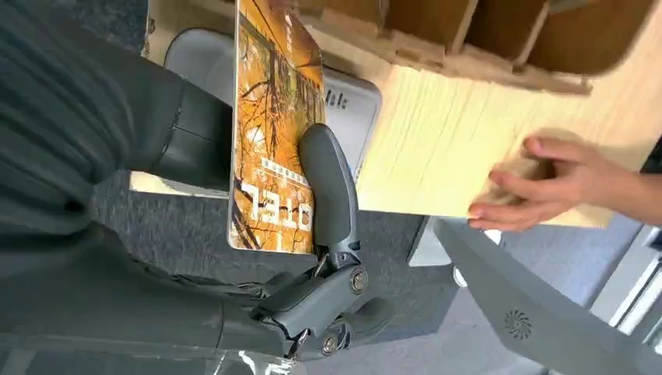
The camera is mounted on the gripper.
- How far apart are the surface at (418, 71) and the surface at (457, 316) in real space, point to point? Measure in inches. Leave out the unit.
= 80.4
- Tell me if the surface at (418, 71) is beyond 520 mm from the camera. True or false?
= false
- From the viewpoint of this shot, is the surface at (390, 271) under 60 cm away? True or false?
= false
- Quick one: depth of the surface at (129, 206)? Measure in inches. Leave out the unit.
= 35.8
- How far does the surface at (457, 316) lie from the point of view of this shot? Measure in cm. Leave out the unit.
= 198.6
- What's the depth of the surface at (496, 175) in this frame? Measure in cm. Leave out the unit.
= 33.7
